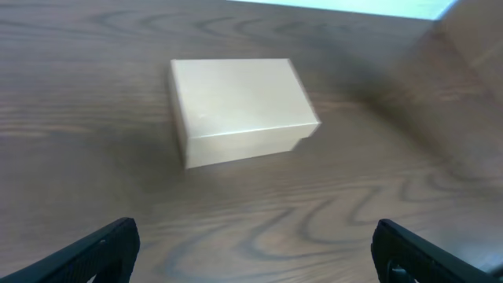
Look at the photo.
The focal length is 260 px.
Question: How far is the box at (245, 116) laterally from where the fingertips are? Reply in plain English.
Answer: Measured sideways from the fingers, the position of the box at (245, 116) is 0.4 in left.

Question: How far forward until the jaws are level with the box at (245, 116)? Reply in plain English.
Answer: Looking down the gripper's axis, the fingertips are behind the box at (245, 116) by 10.2 in.

